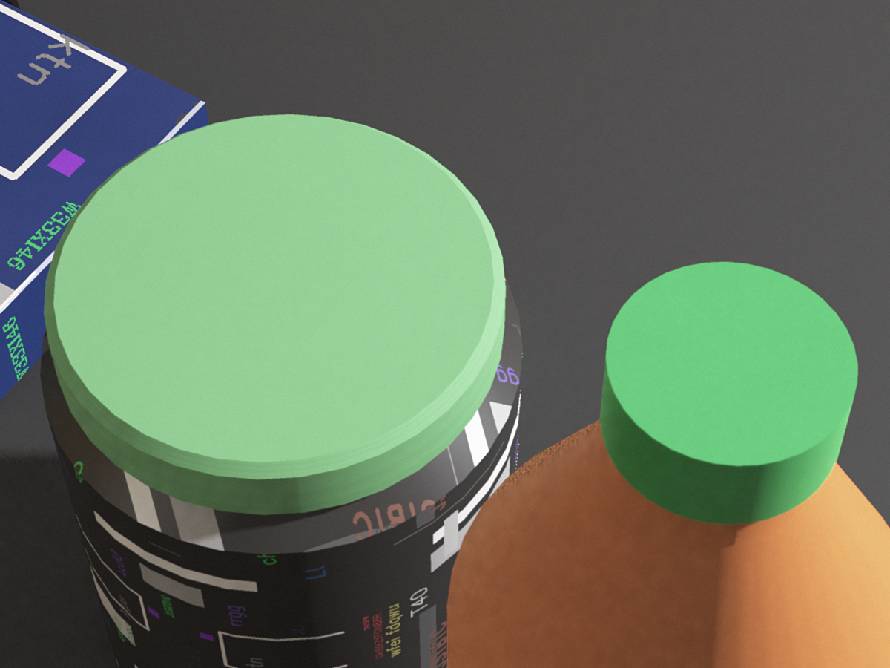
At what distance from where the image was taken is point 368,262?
1.193 feet

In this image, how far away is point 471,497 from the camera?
0.369 metres

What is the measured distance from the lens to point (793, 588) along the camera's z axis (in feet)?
0.867

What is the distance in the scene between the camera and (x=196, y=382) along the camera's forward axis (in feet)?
1.144

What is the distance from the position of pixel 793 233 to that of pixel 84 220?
0.217 meters

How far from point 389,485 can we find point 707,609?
0.325 feet

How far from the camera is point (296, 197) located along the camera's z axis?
373 mm

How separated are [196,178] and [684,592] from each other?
14.9 centimetres

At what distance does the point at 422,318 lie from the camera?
0.356 m

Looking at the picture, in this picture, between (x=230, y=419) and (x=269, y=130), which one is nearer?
(x=230, y=419)

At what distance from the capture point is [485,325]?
35.5 centimetres

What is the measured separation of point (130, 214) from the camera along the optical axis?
370 millimetres

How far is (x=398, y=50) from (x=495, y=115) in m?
0.035

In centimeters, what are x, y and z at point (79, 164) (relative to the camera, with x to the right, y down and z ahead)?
(-8.8, -4.1, 50.2)

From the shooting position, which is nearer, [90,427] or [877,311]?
[90,427]

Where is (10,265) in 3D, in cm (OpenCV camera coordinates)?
(-10.1, -1.6, 48.3)

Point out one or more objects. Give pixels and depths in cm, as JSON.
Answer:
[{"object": "jar", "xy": [279, 394], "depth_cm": 34.7}]

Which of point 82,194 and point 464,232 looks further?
point 82,194
